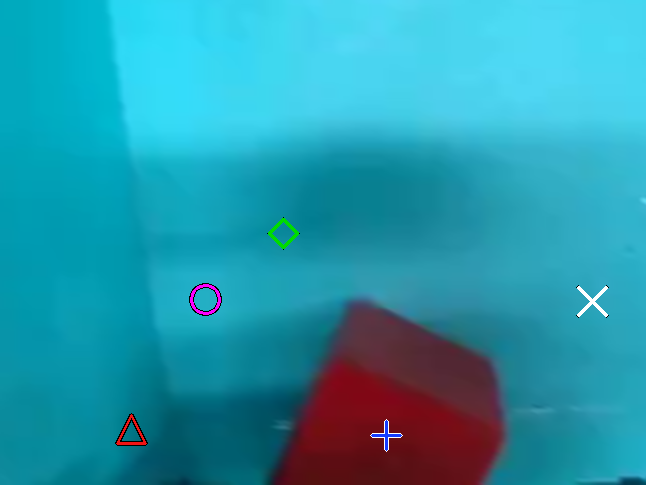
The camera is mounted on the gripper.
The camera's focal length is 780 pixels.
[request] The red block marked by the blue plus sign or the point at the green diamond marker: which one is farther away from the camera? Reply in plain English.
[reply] The more distant is the point at the green diamond marker.
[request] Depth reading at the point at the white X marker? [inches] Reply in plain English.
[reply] The depth is 9.0 inches.
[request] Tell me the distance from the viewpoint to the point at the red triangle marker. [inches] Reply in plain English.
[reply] About 8.7 inches.
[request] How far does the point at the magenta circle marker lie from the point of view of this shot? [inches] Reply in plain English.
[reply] Somewhere near 9.4 inches.
